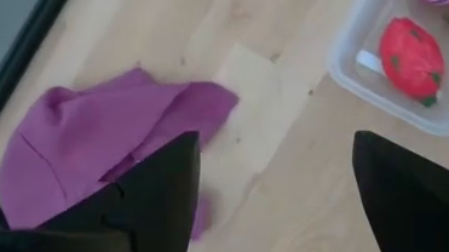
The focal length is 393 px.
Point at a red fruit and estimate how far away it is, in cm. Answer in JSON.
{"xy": [412, 60], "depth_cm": 31.2}
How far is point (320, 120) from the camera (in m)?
0.372
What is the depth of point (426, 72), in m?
0.310
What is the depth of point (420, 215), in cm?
7.4
